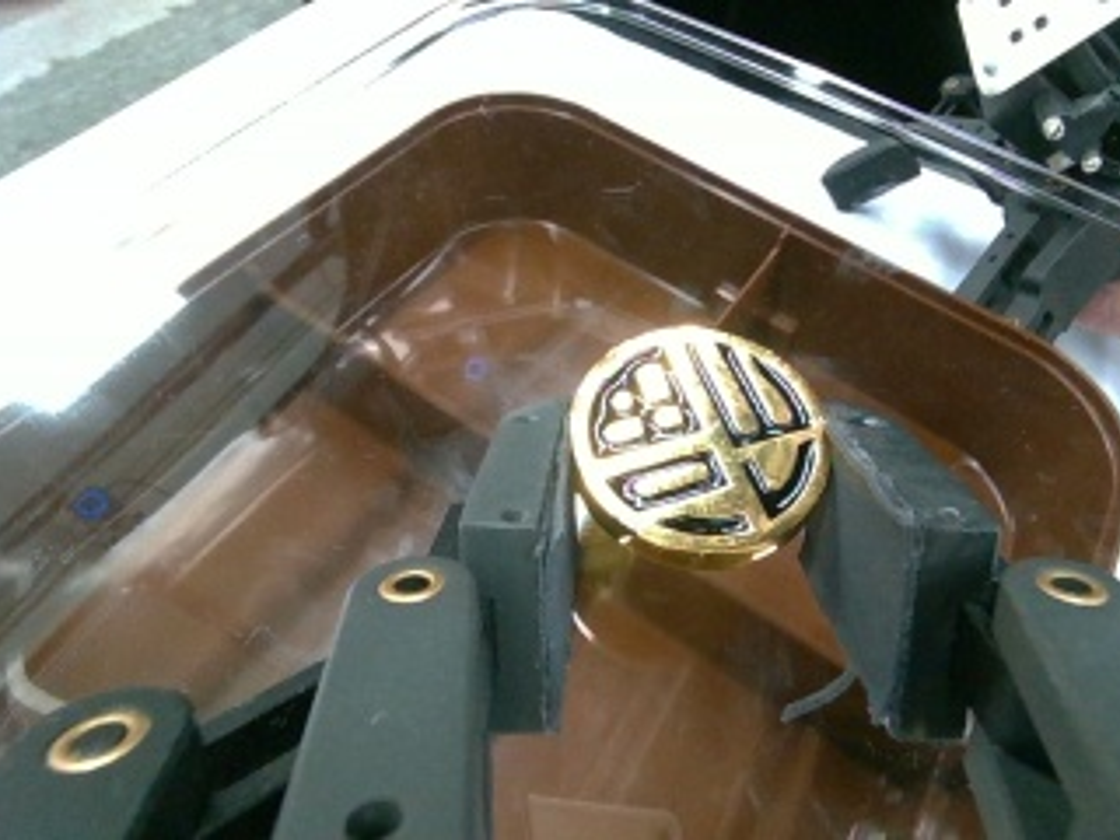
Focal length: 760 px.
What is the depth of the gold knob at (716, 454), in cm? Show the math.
True span: about 3.4 cm
Endpoints: (579, 395), (820, 499)
Span in pixels = sqrt((820 - 579)^2 + (499 - 395)^2) = 262 px
Depth = focal length * true span / span in pixels = 760 * 3.4 / 262 = 9.9 cm
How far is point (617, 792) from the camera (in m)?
0.211
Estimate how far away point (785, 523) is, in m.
0.089
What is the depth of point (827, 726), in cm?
22.3
